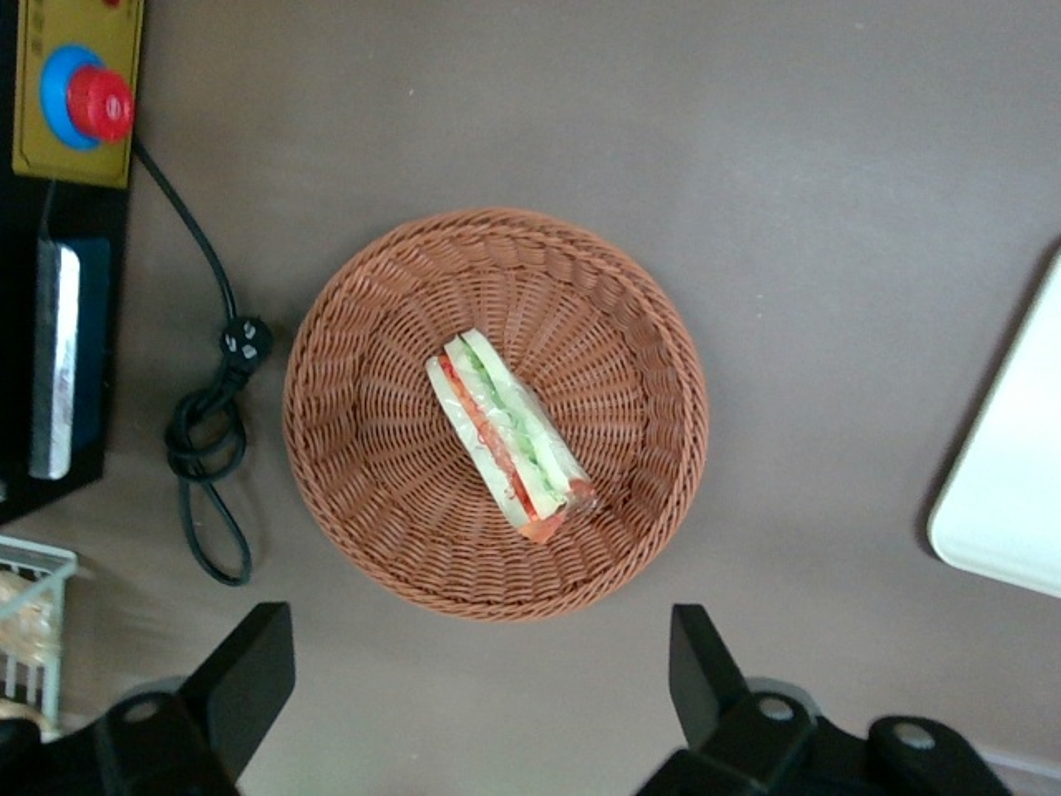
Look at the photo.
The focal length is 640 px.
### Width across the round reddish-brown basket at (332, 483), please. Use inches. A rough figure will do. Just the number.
11

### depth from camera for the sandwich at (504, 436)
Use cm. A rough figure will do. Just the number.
40

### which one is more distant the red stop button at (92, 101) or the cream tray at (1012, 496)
cream tray

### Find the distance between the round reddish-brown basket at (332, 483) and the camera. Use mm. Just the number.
475

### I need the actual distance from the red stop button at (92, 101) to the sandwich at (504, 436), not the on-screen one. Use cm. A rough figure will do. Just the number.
32

